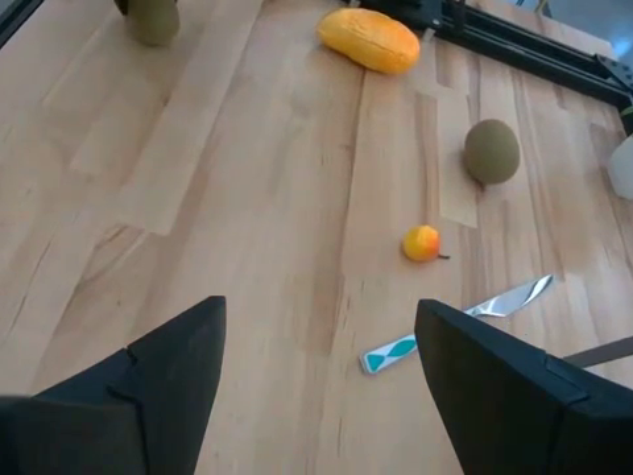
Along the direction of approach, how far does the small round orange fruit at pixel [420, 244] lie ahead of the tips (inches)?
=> 9.5
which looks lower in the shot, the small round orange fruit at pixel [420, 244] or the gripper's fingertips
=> the gripper's fingertips
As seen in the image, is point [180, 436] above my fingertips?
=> no
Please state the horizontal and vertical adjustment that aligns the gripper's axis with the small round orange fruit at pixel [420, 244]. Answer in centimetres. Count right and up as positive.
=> (9.9, -7.5)
